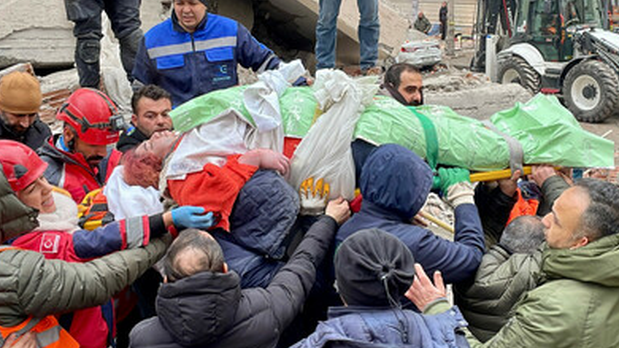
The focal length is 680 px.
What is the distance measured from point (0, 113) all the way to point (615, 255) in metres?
2.95

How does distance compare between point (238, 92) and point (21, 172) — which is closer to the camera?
point (21, 172)

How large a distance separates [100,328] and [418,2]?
27203mm

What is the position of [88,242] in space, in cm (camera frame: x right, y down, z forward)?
(-80, 25, 251)

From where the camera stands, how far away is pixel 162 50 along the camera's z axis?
4072mm

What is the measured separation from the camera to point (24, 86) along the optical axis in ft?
11.3

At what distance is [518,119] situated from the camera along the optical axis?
3.38 meters

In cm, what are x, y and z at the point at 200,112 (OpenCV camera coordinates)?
(-48, -27, 302)

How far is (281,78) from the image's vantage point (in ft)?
11.0

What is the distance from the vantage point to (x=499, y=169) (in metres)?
3.17

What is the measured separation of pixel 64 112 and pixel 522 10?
11.8 meters

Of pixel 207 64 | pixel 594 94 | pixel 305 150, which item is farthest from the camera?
pixel 594 94

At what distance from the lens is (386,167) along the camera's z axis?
2532 mm

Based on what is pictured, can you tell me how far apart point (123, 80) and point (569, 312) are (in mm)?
4513

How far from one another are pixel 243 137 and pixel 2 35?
164 inches

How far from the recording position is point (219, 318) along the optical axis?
2.10 meters

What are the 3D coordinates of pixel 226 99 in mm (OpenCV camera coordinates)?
(-368, -330, 3035)

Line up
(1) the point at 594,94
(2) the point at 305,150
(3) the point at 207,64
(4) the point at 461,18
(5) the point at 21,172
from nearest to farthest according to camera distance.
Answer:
(5) the point at 21,172, (2) the point at 305,150, (3) the point at 207,64, (1) the point at 594,94, (4) the point at 461,18

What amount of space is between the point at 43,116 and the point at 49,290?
12.8 feet

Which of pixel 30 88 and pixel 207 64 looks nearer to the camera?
pixel 30 88

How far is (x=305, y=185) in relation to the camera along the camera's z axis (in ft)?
9.77

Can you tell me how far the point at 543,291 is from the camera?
225 cm

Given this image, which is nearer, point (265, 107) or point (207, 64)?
point (265, 107)
